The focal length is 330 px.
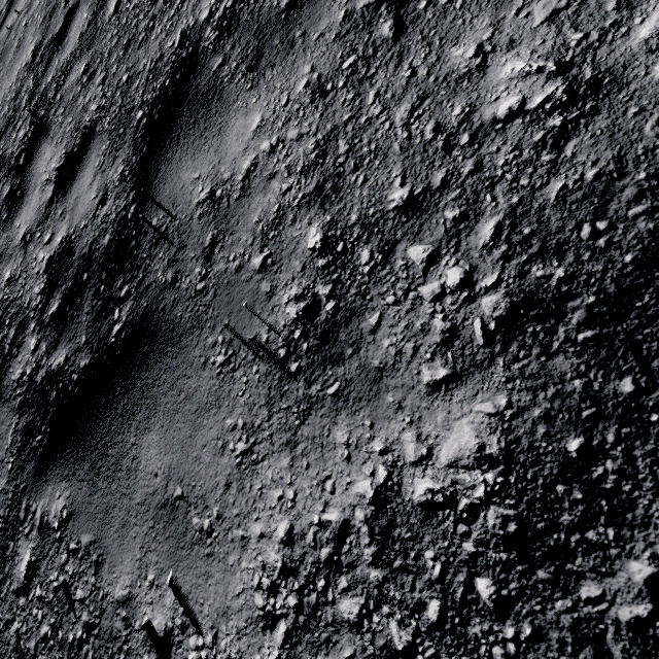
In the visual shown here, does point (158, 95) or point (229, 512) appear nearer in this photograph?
point (229, 512)

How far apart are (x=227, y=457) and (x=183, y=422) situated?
0.98ft

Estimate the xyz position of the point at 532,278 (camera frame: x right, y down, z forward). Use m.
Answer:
(0.55, -0.14, 0.89)

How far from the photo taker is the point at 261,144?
60.5 inches

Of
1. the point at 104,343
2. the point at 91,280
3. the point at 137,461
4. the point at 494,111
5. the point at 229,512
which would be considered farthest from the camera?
the point at 91,280

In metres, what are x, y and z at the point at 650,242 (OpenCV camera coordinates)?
(0.76, -0.21, 0.78)

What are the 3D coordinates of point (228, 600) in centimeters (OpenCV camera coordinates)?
(-36, 96, 116)

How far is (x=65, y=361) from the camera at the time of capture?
204cm

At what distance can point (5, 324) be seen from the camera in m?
2.60

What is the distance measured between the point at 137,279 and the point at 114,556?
4.43ft

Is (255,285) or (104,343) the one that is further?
(104,343)

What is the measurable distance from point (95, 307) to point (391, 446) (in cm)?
195

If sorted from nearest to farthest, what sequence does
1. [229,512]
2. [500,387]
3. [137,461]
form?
[500,387] → [229,512] → [137,461]

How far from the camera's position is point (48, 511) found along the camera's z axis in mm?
1812

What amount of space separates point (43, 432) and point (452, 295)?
96.2 inches

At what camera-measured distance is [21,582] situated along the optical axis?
5.94 feet

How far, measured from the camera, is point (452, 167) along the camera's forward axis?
3.47 feet

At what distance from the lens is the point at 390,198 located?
115 cm

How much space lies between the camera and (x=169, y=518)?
1.37 meters

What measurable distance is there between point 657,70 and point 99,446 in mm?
2536

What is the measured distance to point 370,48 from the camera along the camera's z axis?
1.32 metres

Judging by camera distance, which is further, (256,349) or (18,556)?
(18,556)

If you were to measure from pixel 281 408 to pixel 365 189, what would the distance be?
0.85 metres
